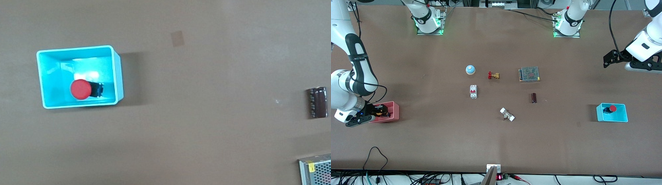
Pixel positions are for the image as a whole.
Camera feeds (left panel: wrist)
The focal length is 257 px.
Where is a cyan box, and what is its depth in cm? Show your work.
Position in the image: (120, 79)
Opposite edges: (40, 80), (122, 74)
Size in the image = √((122 - 40)² + (80 - 74)²) = 82 px
True size ≈ 15.3 cm
Depth = focal length · true size / size in the image = 257 · 15.3 / 82 = 48.0 cm
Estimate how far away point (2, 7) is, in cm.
53.1
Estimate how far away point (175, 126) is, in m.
0.551
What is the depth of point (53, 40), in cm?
53.7
